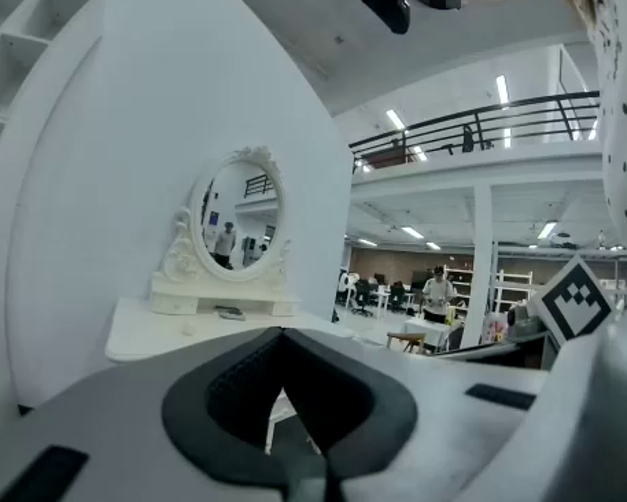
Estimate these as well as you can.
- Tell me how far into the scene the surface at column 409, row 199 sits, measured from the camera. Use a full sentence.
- Relative to the camera, the surface at column 409, row 199 sits at a depth of 3643 mm.
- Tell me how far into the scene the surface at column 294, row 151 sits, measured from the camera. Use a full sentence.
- Relative to the camera, the surface at column 294, row 151 sits at a depth of 1214 mm.
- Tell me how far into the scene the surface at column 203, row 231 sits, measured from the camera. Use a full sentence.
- Relative to the camera, the surface at column 203, row 231 sits at a depth of 865 mm.
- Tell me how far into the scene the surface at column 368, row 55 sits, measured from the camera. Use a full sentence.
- Relative to the camera, the surface at column 368, row 55 sits at a depth of 3341 mm.
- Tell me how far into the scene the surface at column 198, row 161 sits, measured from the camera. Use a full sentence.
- Relative to the camera, the surface at column 198, row 161 sits at a depth of 812 mm.
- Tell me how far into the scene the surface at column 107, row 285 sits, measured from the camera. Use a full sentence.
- Relative to the camera, the surface at column 107, row 285 sits at a depth of 595 mm.
